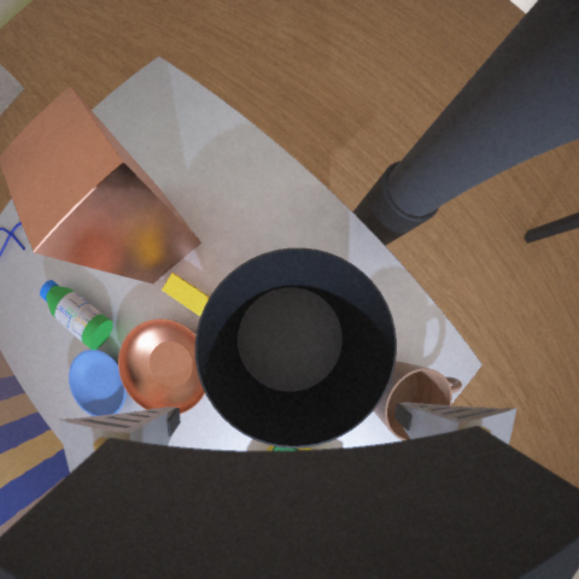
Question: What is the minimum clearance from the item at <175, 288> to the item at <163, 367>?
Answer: roughly 0.7 inches

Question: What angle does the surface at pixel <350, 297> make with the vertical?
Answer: roughly 12°

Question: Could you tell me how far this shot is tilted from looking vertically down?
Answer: roughly 6°

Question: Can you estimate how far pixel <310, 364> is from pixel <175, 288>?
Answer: roughly 7.3 inches

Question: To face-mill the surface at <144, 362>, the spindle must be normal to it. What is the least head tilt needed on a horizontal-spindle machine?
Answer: roughly 65°

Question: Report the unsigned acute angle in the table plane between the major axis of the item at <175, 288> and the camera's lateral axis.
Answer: roughly 32°

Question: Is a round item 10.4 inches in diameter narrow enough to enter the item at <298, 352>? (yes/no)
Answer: no

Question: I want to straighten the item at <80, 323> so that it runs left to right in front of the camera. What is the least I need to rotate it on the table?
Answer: roughly 31°

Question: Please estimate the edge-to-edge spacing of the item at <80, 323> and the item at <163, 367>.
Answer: roughly 1.4 inches

